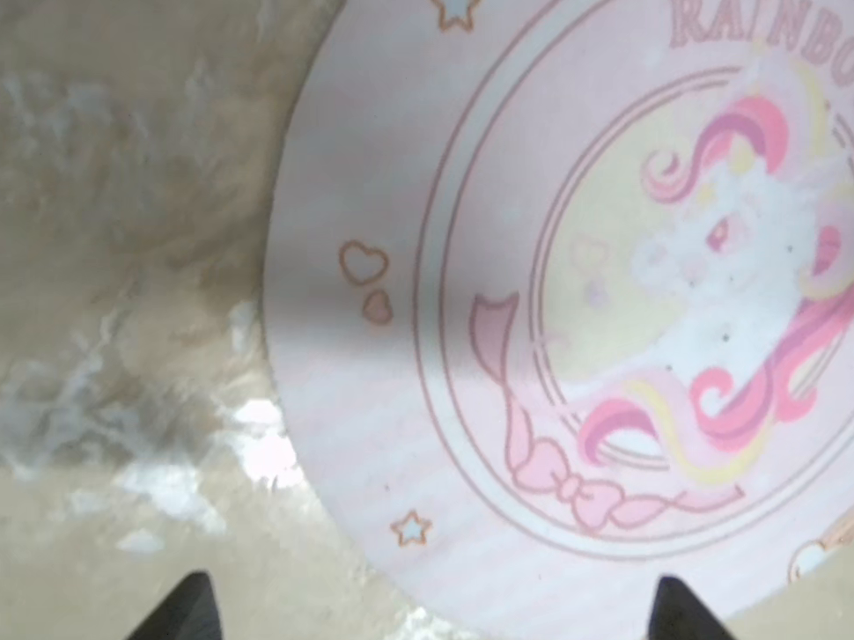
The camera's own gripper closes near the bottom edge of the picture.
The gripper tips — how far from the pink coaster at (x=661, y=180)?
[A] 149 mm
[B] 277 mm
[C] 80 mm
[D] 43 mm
[C]
